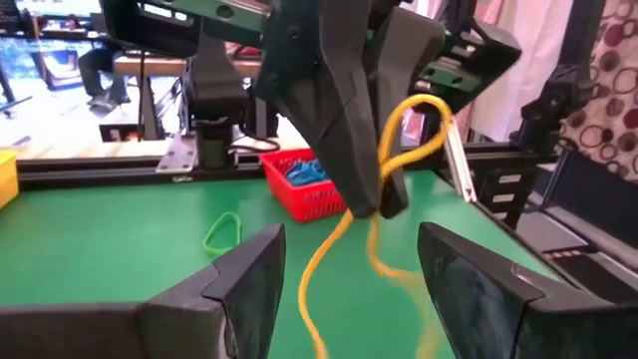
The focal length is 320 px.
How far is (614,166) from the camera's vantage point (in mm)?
1711

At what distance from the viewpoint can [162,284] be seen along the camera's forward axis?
0.981 ft

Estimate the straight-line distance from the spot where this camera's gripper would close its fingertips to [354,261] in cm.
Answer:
24.3

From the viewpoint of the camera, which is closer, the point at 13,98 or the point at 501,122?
the point at 501,122

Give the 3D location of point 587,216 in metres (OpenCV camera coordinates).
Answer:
(1.592, 0.204, 1.915)

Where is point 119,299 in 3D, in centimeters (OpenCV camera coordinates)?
(-17.9, 10.3, 28.1)

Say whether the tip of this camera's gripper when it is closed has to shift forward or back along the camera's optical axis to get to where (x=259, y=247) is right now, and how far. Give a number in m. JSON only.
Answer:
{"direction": "back", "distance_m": 0.026}

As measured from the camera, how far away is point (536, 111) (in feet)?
1.93

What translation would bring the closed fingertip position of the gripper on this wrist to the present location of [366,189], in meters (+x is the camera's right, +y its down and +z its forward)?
(0.005, -0.017, -0.001)

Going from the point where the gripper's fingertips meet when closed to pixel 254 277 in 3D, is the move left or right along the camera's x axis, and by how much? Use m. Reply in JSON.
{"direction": "left", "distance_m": 0.025}

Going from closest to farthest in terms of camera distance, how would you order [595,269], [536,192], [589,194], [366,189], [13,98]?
1. [366,189]
2. [595,269]
3. [589,194]
4. [536,192]
5. [13,98]

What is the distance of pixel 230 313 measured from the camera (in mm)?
60

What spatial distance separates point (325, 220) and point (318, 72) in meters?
0.30

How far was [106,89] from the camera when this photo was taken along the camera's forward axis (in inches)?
124.97

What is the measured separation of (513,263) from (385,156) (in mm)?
54

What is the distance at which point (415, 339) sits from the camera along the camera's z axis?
26.2cm

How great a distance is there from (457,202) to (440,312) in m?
0.41

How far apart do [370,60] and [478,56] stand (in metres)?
0.08

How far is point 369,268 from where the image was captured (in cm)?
33.4

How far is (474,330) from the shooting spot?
0.07 metres

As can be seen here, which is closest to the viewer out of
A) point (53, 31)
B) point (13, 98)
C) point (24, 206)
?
point (24, 206)

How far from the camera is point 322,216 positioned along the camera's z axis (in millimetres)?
413

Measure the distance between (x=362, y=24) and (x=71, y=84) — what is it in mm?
4388

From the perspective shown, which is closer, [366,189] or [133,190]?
[366,189]

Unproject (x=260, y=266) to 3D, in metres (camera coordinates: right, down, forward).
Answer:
(-0.015, 0.020, 0.077)

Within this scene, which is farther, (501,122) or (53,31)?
(53,31)
